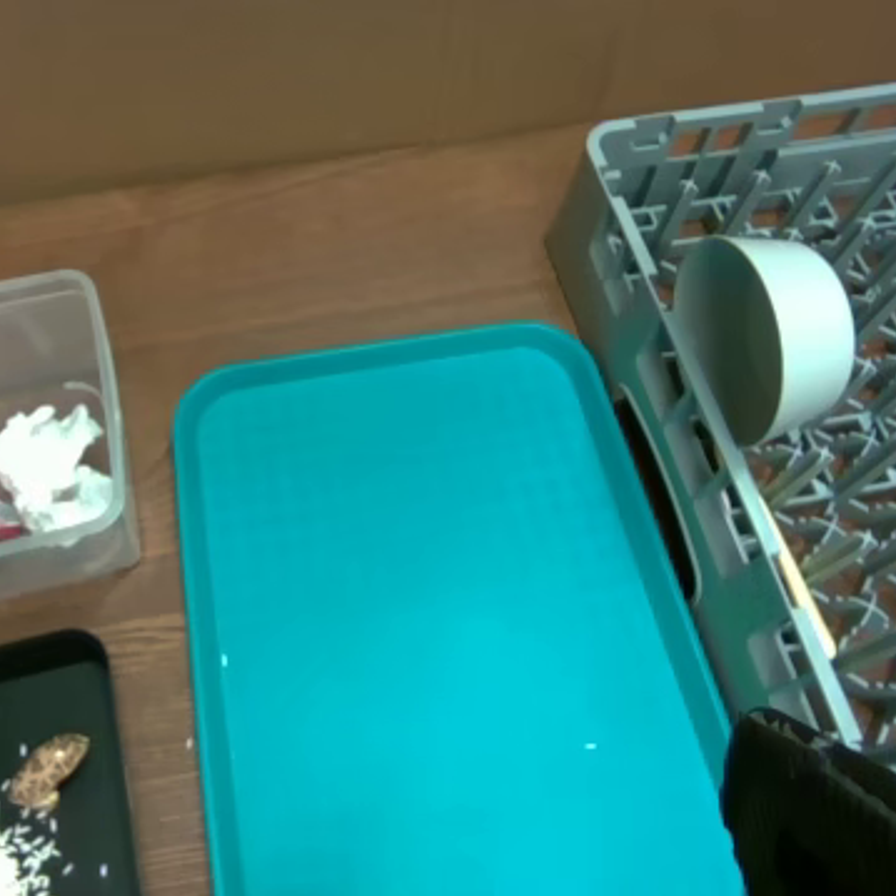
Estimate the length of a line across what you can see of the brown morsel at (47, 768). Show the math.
Physical size ≈ 4.8 cm
Edge pixels: (23, 808), (69, 734)
Apparent size = sqrt((69 - 23)^2 + (808 - 734)^2) = 87 px
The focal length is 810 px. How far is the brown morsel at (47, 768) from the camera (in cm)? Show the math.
Depth = focal length * physical size / apparent size = 810 * 4.8 / 87 = 44.7 cm
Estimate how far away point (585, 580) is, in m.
0.518
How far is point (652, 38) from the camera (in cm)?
65.0
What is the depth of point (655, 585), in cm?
51.0
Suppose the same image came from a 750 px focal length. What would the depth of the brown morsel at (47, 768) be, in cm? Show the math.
Depth = focal length * physical size / apparent size = 750 * 4.8 / 87 = 41.4 cm
